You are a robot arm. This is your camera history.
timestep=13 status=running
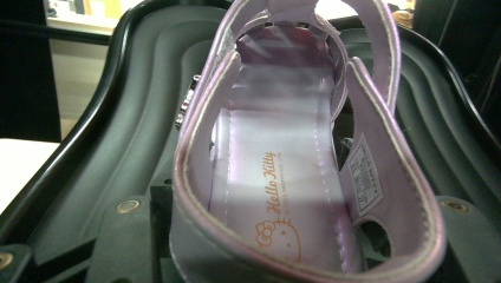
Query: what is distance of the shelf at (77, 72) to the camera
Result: 1.102 m.
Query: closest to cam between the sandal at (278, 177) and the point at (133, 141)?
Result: The sandal at (278, 177).
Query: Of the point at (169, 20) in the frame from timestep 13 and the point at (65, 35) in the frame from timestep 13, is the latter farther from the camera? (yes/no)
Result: Yes.
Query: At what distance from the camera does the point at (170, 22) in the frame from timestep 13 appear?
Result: 0.211 m.
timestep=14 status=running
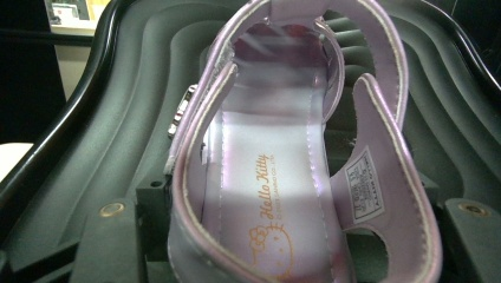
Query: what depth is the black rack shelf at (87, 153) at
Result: 0.123 m.
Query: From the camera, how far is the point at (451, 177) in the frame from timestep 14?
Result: 0.131 m.
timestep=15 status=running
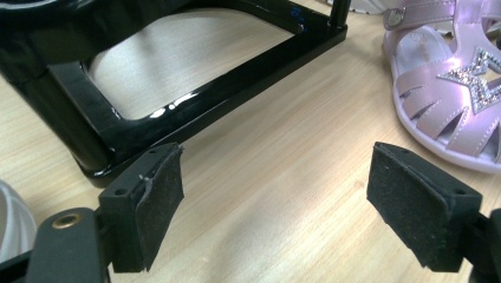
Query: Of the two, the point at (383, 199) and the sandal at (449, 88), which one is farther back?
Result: The sandal at (449, 88).
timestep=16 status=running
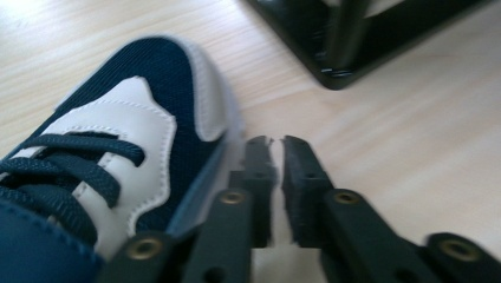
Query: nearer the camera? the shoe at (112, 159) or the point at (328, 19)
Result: The shoe at (112, 159).
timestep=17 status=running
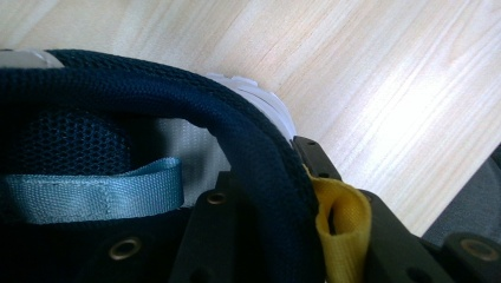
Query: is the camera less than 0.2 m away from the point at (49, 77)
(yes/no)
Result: Yes.
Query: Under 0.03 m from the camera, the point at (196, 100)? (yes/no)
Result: No.
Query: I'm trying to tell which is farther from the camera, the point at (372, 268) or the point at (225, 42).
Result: The point at (225, 42).
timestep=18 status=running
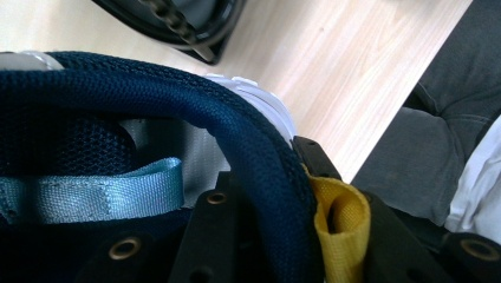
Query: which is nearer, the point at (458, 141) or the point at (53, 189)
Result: The point at (53, 189).
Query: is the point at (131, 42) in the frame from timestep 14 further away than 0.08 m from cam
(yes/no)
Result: Yes.
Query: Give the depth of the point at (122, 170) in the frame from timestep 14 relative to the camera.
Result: 0.120 m.
